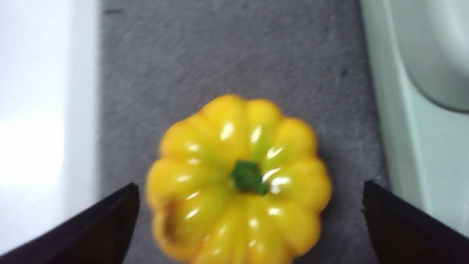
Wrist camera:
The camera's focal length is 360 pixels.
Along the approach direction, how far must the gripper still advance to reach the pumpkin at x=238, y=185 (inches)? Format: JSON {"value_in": 0.7}
